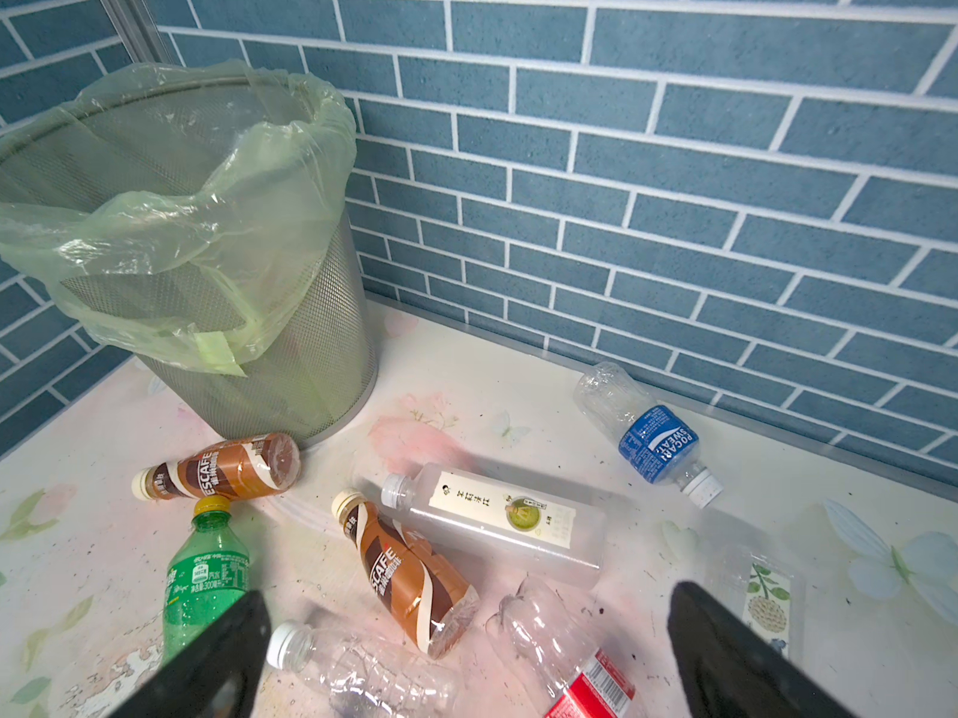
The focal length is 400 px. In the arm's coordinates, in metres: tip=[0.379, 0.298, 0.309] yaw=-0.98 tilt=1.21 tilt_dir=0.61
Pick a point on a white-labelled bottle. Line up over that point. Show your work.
White-labelled bottle: at (540, 532)
Going straight down, the gripper lands: below the image
Gap right in the image ≈ 0.056 m
Gap up in the image ≈ 0.115 m
Image right, in the arm's axes = (cos(yaw), sin(yaw)) = (cos(-0.98), sin(-0.98)) = (0.557, -0.830)
Image up, in the arm's axes = (-sin(yaw), cos(yaw)) = (0.830, 0.557)
Move = gap right * image right + gap up * image up = 0.056 * (0.557, -0.830) + 0.115 * (0.830, 0.557) = (0.127, 0.018) m
New position = tip + move = (0.379, 0.298) + (0.127, 0.018) = (0.506, 0.316) m
Distance to move = sqrt(0.127^2 + 0.018^2) = 0.128 m
Lined up before the move (within 0.02 m)? 0.128 >= 0.02, so no
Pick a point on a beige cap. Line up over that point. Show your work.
Beige cap: at (348, 495)
Going straight down, the gripper lands: below the image
Gap right in the image ≈ -0.123 m
Gap up in the image ≈ 0.165 m
Image right, in the arm's axes = (cos(yaw), sin(yaw)) = (cos(-0.98), sin(-0.98)) = (0.557, -0.830)
Image up, in the arm's axes = (-sin(yaw), cos(yaw)) = (0.830, 0.557)
Move = gap right * image right + gap up * image up = -0.123 * (0.557, -0.830) + 0.165 * (0.830, 0.557) = (0.068, 0.194) m
New position = tip + move = (0.379, 0.298) + (0.068, 0.194) = (0.447, 0.492) m
Distance to move = sqrt(0.068^2 + 0.194^2) = 0.206 m
Lined up before the move (within 0.02 m)? 0.206 >= 0.02, so no
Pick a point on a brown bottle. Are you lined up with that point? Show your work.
Brown bottle: at (248, 467)
Going straight down, the gripper lands: below the image
Gap right in the image ≈ -0.217 m
Gap up in the image ≈ 0.179 m
Image right, in the arm's axes = (cos(yaw), sin(yaw)) = (cos(-0.98), sin(-0.98)) = (0.557, -0.830)
Image up, in the arm's axes = (-sin(yaw), cos(yaw)) = (0.830, 0.557)
Move = gap right * image right + gap up * image up = -0.217 * (0.557, -0.830) + 0.179 * (0.830, 0.557) = (0.028, 0.280) m
New position = tip + move = (0.379, 0.298) + (0.028, 0.280) = (0.407, 0.578) m
Distance to move = sqrt(0.028^2 + 0.280^2) = 0.281 m
Lined up (within 0.02 m)? 0.281 >= 0.02, so no
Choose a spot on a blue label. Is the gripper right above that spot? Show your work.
Blue label: at (655, 440)
Going straight down, the gripper lands: below the image
Gap right in the image ≈ 0.176 m
Gap up in the image ≈ 0.195 m
Image right, in the arm's axes = (cos(yaw), sin(yaw)) = (cos(-0.98), sin(-0.98)) = (0.557, -0.830)
Image up, in the arm's axes = (-sin(yaw), cos(yaw)) = (0.830, 0.557)
Move = gap right * image right + gap up * image up = 0.176 * (0.557, -0.830) + 0.195 * (0.830, 0.557) = (0.260, -0.037) m
New position = tip + move = (0.379, 0.298) + (0.260, -0.037) = (0.639, 0.261) m
Distance to move = sqrt(0.260^2 + (-0.037)^2) = 0.263 m
Lined up (within 0.02 m)? 0.263 >= 0.02, so no
